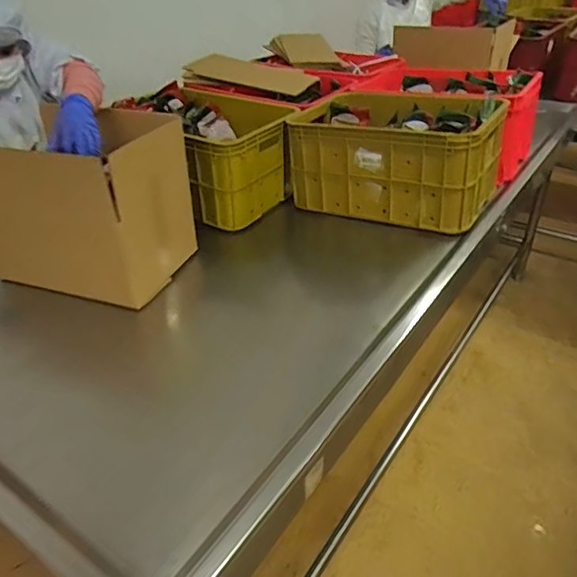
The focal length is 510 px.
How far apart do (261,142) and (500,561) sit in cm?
131.7

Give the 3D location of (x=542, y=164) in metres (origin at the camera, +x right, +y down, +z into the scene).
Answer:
(0.800, -0.389, 1.610)

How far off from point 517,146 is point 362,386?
3.484 ft

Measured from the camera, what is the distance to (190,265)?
4.214 feet

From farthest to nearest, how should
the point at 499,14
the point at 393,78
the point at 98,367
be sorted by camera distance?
1. the point at 499,14
2. the point at 393,78
3. the point at 98,367

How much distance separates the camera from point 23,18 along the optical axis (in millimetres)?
1233

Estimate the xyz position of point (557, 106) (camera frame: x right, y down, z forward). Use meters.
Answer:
(1.115, -0.755, 2.120)

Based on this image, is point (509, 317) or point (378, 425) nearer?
point (378, 425)

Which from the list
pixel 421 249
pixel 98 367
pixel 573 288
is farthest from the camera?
pixel 573 288

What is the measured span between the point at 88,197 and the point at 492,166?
103.3cm

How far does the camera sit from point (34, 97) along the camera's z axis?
55.09 inches

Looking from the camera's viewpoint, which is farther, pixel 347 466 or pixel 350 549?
pixel 347 466

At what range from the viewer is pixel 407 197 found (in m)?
1.284

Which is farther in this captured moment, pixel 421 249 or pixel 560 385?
pixel 560 385

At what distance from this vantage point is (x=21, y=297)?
4.115 ft

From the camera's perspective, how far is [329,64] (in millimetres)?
1958

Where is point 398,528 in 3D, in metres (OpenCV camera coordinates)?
(0.318, 0.693, 1.478)

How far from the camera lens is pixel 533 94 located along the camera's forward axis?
1.474m

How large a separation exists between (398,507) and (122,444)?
0.855 m

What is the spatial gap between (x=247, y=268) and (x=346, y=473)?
2.526 ft

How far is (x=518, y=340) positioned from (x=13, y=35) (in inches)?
81.63

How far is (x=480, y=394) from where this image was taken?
6.208 feet

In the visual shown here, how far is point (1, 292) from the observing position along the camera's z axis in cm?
123.7
